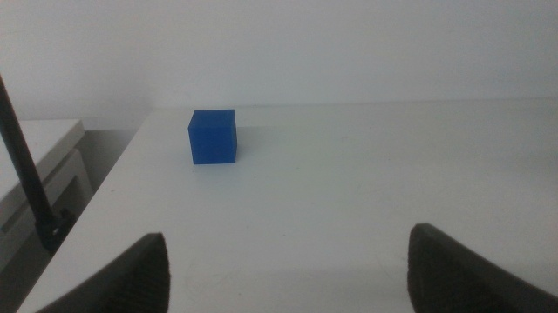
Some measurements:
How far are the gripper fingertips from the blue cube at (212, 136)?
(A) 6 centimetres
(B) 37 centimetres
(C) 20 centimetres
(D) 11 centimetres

B

